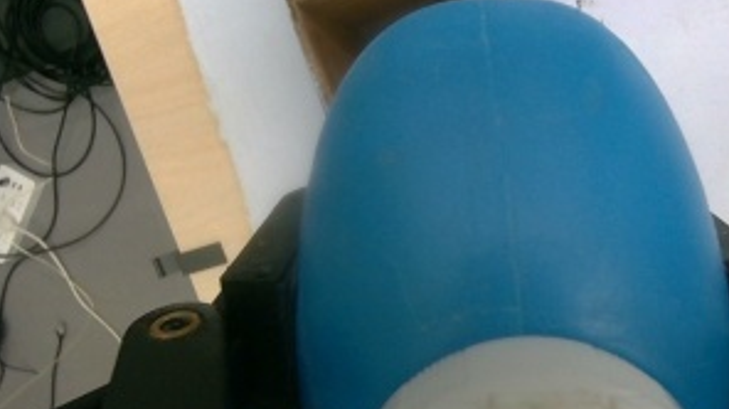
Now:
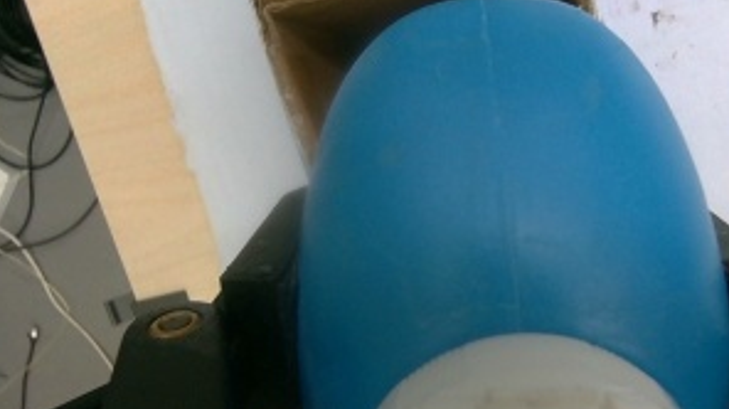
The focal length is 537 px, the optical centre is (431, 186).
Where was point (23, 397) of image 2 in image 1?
[52, 390]
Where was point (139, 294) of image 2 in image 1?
[182, 248]
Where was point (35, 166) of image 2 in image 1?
[59, 173]
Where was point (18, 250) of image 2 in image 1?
[45, 252]
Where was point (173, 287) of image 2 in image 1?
[211, 239]
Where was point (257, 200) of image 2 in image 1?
[277, 162]
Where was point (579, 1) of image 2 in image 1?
out of view
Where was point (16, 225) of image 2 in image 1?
[42, 229]
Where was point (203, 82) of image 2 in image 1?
[232, 70]
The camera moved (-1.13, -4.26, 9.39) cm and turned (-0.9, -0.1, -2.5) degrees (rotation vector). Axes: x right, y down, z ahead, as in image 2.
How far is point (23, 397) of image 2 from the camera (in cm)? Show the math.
In image 1: (52, 390)
Lens distortion: small
With the camera's turn undone = (52, 390) rotated by (0.9, 0.1, 2.5) degrees = (47, 364)
Shift in y = 364 - 397 = -33 px
Pixels from centre = 364 - 186 = 178 px
Depth = (focal length * move down - pixels from centre * move ahead) / shift = (537 * (-4.26) - 178 * 9.39) / (-33) = (-2287.62 - 1671.42) / (-33) = -3959.04 / (-33) = 120.0 cm
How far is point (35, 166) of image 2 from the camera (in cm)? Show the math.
In image 1: (59, 173)
Lens distortion: small
With the camera's turn undone = (59, 173) rotated by (0.9, 0.1, 2.5) degrees = (61, 148)
Shift in x = 61 - 35 = 26 px
Pixels from centre = 61 - 431 = -370 px
Depth = (focal length * move right - pixels from centre * move ahead) / shift = (537 * (-1.13) - (-370) * 9.39) / 26 = (-606.81 - (-3474.3)) / 26 = 2867.49 / 26 = 110.3 cm
